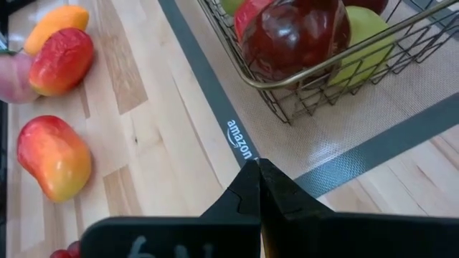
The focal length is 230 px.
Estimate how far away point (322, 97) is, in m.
0.26
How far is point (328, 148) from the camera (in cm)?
23.7
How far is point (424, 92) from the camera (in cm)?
23.6
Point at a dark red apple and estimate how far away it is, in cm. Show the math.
Location: (297, 32)
Edge pixels: (243, 55), (345, 11)
Size in the image = sqrt((345 - 243)**2 + (55 - 11)**2) = 111 px
True size ~ 7.9 cm
Depth = focal length * true size / size in the image = 230 * 7.9 / 111 = 16.4 cm
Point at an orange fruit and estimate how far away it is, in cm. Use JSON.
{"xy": [69, 16], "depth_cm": 36.2}
